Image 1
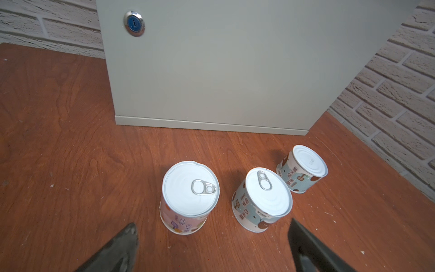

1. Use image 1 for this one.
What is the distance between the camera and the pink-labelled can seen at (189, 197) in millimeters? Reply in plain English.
Measured from the camera, the pink-labelled can seen at (189, 197) is 190 mm away.
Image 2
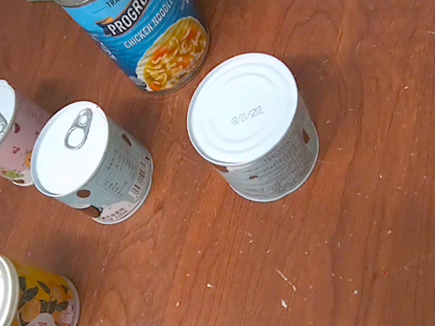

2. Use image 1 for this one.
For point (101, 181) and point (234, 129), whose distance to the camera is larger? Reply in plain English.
Measured from the camera, the farther of point (101, 181) and point (234, 129) is point (234, 129).
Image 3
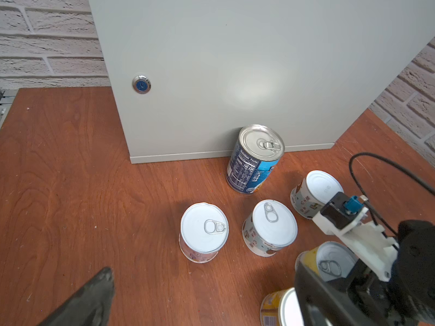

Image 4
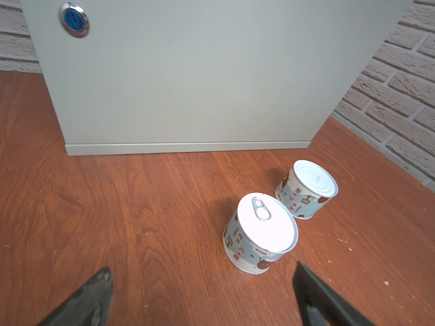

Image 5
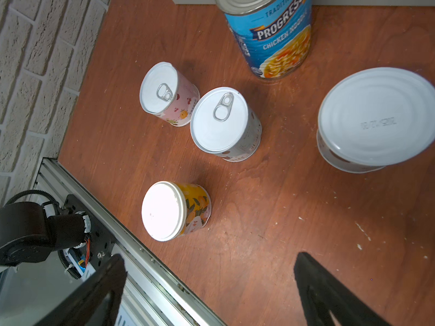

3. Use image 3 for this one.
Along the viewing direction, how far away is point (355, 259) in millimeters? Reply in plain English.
Measured from the camera, point (355, 259) is 300 mm away.
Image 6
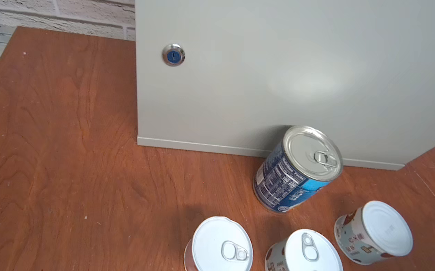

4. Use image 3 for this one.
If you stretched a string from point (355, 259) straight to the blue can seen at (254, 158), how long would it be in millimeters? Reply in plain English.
Between point (355, 259) and the blue can seen at (254, 158), the distance is 216 mm.
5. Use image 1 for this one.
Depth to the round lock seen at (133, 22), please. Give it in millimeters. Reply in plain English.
In camera coordinates, the round lock seen at (133, 22) has a depth of 207 mm.
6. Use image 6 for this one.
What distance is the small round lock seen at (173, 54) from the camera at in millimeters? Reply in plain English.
Relative to the camera, the small round lock seen at (173, 54) sits at a depth of 271 mm.
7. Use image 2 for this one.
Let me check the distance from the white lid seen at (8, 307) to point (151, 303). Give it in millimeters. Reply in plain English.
The Euclidean distance from the white lid seen at (8, 307) to point (151, 303) measures 99 mm.
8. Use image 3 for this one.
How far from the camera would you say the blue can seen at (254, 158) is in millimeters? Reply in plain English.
The z-distance from the camera to the blue can seen at (254, 158) is 318 mm.
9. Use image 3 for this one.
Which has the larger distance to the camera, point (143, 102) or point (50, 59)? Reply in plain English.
Of point (143, 102) and point (50, 59), the one with the larger depth is point (50, 59).
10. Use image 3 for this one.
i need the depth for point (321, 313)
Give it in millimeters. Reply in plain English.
The distance from the camera to point (321, 313) is 74 mm.
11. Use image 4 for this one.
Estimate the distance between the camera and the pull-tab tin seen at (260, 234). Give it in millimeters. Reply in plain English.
The depth of the pull-tab tin seen at (260, 234) is 206 mm.
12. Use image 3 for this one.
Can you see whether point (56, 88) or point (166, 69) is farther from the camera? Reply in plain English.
Of point (56, 88) and point (166, 69), the one farther from the camera is point (56, 88).
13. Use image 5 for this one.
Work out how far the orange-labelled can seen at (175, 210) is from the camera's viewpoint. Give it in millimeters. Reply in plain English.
The orange-labelled can seen at (175, 210) has a depth from the camera of 209 mm.
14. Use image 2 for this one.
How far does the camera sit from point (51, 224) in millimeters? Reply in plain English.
The z-distance from the camera to point (51, 224) is 401 mm.
